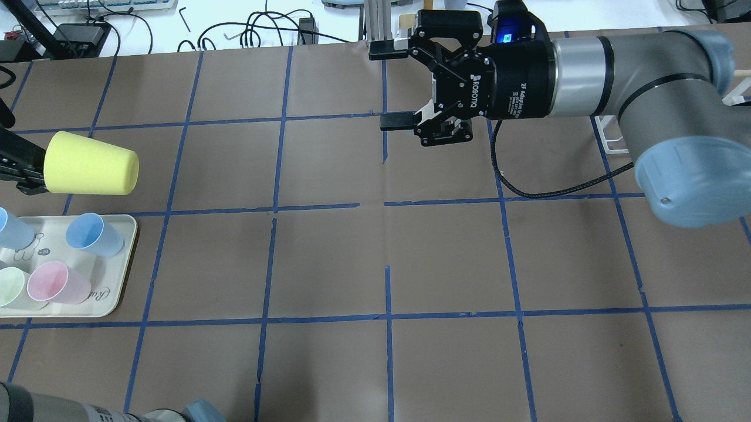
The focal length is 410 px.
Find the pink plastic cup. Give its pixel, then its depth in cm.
(56, 282), 81.0 cm
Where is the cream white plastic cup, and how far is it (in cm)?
(14, 294), 77.2 cm
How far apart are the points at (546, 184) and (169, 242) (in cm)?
81.7
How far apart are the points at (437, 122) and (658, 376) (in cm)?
63.7
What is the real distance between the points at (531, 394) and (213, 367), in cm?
58.0
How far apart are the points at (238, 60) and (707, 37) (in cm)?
101.0
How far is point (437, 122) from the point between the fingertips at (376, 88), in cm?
7.5
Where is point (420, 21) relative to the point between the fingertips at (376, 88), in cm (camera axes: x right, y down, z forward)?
3.9, -3.9, -6.8
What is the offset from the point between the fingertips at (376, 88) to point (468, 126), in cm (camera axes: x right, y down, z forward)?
10.3, 3.4, 2.8
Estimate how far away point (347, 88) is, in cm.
102.5
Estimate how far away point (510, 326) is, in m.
0.768
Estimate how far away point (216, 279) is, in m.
0.833
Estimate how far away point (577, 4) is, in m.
1.208
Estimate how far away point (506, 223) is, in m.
0.852
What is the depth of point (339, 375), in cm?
74.6
